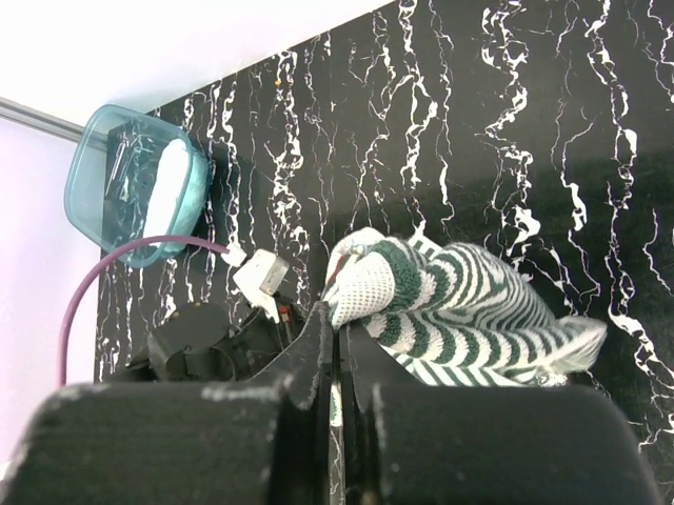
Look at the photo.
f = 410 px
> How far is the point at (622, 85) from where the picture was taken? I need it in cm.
Approximately 43.1 cm.
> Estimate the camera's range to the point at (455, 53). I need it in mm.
Approximately 531 mm.
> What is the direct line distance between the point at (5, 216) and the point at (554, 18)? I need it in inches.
Approximately 38.0 in.
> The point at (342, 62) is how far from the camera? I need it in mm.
Approximately 620 mm.
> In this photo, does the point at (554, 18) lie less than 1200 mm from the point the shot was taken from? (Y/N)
Y.
